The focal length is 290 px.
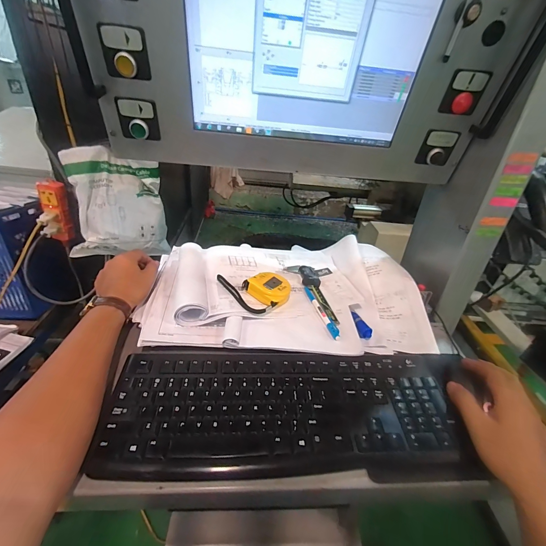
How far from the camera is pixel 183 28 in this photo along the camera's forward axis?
1.267ft

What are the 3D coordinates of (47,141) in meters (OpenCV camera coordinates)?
(-0.589, -0.343, 0.747)

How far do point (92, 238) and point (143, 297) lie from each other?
0.300 m

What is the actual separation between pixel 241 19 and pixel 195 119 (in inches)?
5.82

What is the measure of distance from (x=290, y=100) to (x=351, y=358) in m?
0.415

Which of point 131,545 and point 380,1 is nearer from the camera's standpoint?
point 380,1

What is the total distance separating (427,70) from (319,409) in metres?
0.513

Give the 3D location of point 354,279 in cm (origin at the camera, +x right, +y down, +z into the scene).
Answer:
(17.3, 1.4, 60.6)

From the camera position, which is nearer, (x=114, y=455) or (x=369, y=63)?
(x=114, y=455)

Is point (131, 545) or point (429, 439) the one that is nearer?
point (429, 439)

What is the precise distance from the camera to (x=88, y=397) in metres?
0.332

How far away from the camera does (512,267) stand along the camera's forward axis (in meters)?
1.823

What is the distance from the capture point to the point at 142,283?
0.496m

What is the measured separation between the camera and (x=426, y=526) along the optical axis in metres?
0.949

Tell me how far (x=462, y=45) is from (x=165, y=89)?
0.437m

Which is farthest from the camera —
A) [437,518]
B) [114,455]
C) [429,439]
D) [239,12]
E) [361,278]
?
[437,518]

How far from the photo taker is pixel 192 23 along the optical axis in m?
0.384

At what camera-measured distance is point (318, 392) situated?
14.88 inches

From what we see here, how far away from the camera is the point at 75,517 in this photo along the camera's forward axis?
40.56 inches

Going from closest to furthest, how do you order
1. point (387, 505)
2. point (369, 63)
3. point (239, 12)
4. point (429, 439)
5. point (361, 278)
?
1. point (429, 439)
2. point (239, 12)
3. point (369, 63)
4. point (361, 278)
5. point (387, 505)

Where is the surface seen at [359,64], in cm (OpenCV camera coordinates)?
(12.9, -31.2, 42.8)

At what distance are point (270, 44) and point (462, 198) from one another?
0.418m

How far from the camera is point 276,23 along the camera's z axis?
1.273ft
